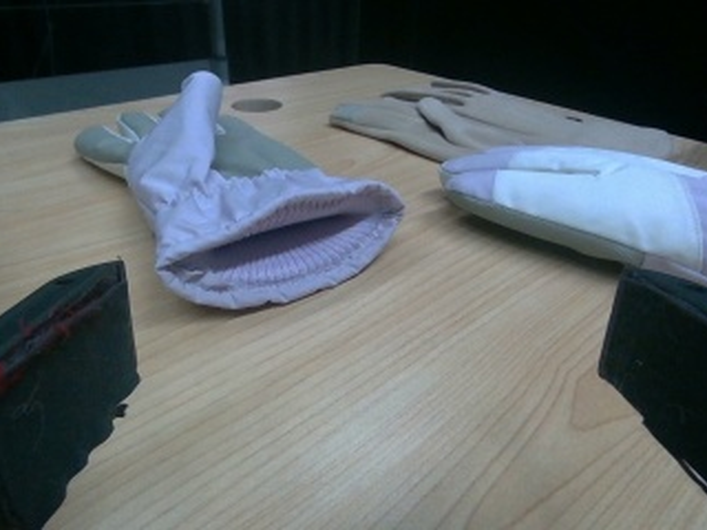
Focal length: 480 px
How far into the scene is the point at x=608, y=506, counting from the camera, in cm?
Around 14.1 centimeters.
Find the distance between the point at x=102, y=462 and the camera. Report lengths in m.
Roughly 0.140 meters.
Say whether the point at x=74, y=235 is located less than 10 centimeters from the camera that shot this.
No
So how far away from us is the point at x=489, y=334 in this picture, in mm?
201 millimeters or so.
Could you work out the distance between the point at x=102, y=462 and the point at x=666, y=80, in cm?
It comes to 68.7 centimeters.
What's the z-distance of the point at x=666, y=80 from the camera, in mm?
I'd estimate 586 millimeters.
